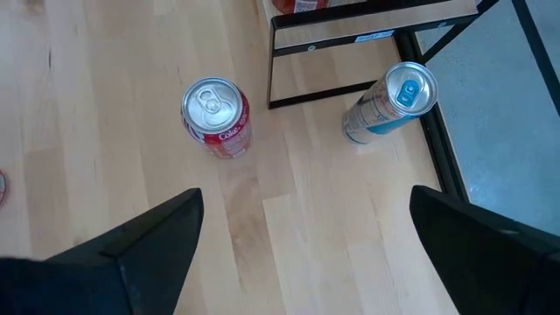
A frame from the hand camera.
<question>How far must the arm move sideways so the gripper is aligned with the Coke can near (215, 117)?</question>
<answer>69 mm to the left</answer>
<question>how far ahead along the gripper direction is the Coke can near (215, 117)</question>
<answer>Approximately 158 mm</answer>
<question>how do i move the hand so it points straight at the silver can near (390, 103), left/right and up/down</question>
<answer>90 mm to the right, 11 mm up</answer>
